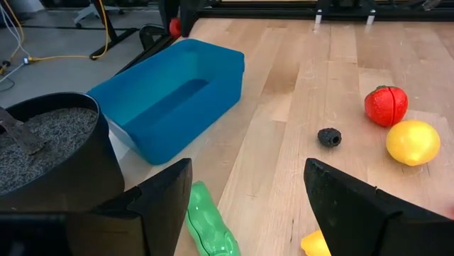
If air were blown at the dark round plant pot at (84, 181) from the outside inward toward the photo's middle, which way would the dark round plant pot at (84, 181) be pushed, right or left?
right
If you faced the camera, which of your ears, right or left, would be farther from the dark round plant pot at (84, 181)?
left
